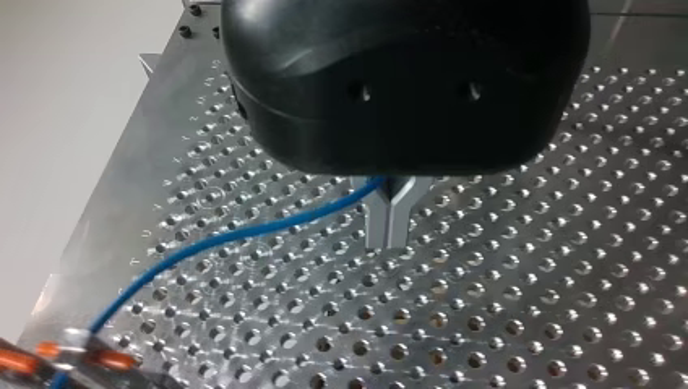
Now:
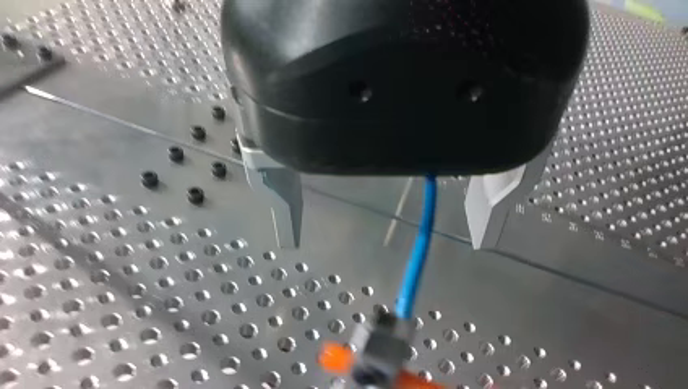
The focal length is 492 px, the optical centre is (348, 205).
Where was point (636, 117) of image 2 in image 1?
out of view
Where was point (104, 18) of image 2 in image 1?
out of view
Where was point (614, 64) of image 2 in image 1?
out of view
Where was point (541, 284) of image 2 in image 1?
out of view
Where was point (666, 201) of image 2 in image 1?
out of view
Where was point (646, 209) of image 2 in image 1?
out of view
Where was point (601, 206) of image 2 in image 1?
out of view
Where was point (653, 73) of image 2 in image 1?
out of view
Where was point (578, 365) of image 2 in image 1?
out of view
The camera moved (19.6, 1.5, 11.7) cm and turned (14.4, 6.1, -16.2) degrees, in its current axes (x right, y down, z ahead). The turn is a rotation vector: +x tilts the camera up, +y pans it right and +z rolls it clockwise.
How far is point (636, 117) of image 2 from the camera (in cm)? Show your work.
Match in image 1: out of view, so can't triangulate
Depth by eye: about 53.5 cm
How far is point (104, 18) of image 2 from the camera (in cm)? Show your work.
Match in image 1: out of view, so can't triangulate
Depth by eye: about 44.9 cm
